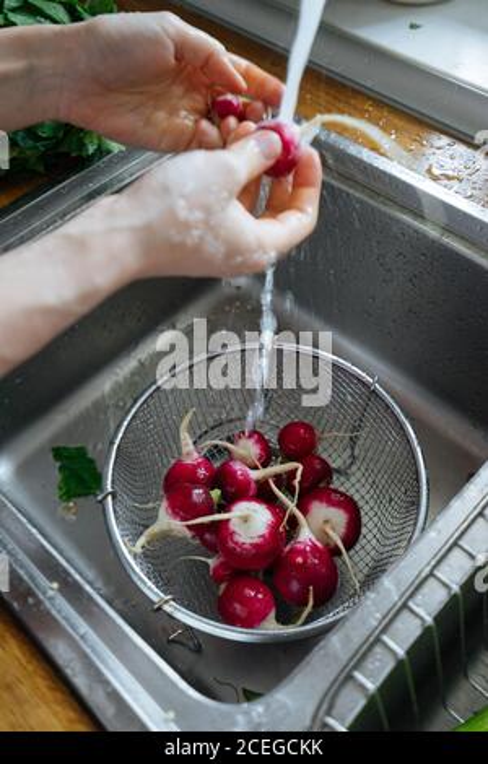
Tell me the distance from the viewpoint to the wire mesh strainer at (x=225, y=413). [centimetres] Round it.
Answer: Looks like 78 cm.
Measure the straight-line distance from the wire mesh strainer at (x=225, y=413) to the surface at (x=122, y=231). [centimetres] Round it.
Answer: About 23 cm, straight-line.
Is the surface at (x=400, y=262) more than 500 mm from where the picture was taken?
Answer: yes
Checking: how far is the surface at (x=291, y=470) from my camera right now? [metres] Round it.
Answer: Around 0.70 m.
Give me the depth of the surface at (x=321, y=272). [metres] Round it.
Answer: Depth: 0.81 m.
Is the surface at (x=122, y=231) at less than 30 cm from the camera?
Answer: no
